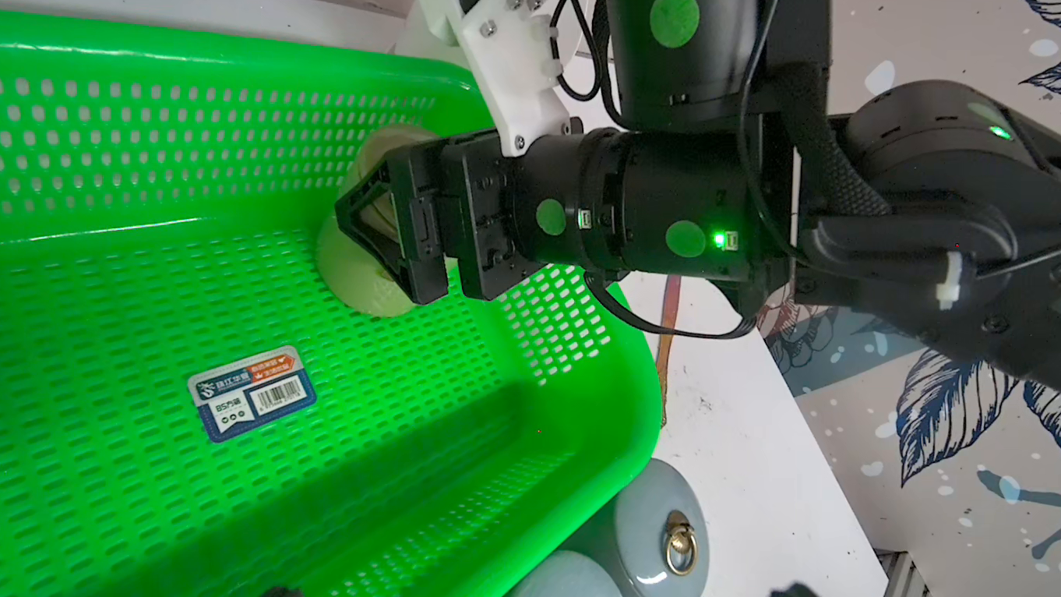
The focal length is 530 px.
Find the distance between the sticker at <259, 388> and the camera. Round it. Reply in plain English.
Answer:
Along the camera's viewing axis, the sticker at <259, 388> is 28 cm out.
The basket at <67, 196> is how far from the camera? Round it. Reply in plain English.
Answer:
In camera coordinates, the basket at <67, 196> has a depth of 24 cm.
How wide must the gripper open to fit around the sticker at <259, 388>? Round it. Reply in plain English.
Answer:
The sticker at <259, 388> is approximately 3 cm in width.
